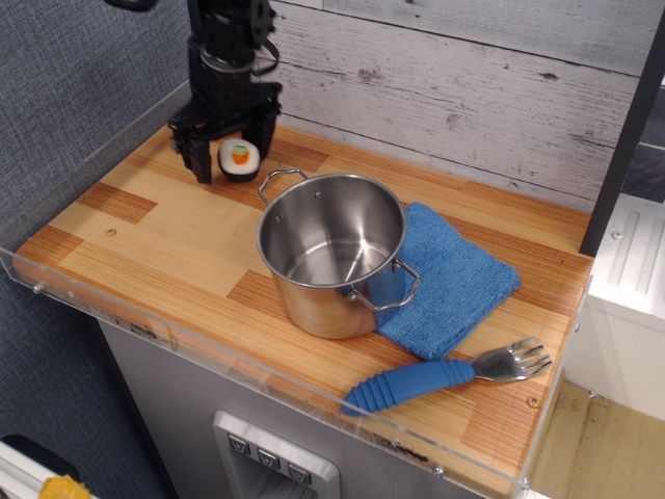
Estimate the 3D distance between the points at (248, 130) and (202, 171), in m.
0.062
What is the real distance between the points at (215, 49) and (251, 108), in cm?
8.0
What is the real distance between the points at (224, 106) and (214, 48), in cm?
4.7
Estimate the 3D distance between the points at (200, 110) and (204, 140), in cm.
2.3
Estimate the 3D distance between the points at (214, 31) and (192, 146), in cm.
8.9
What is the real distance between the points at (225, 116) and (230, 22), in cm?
8.0
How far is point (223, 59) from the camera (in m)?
0.456
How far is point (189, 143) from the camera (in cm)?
48.9
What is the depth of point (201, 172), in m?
0.512
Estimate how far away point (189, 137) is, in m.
0.487
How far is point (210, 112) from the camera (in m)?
0.487
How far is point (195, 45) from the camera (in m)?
0.468
